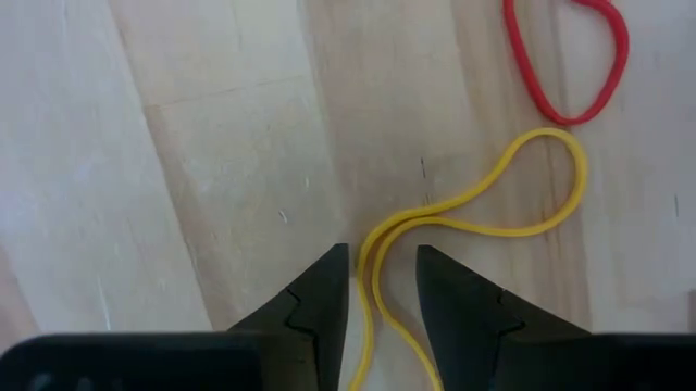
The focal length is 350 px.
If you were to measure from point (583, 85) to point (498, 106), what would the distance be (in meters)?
0.02

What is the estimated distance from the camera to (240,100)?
0.251 feet

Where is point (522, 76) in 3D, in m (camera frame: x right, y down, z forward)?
(0.041, -0.029, 0.084)

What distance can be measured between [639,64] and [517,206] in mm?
46

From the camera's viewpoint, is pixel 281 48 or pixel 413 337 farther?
pixel 413 337

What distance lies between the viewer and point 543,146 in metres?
0.09

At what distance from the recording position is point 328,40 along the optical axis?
76 mm

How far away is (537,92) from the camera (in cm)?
8.5

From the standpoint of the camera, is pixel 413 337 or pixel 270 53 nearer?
pixel 270 53

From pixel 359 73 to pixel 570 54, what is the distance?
0.173ft

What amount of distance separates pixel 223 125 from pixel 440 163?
51 mm

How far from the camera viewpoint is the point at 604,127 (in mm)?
89

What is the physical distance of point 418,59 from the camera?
7.9 cm

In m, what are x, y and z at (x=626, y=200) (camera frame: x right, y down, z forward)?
(0.074, 0.000, 0.094)

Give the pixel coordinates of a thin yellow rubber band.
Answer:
(479, 217)

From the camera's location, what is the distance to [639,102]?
0.09m

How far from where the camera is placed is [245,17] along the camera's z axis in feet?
0.24
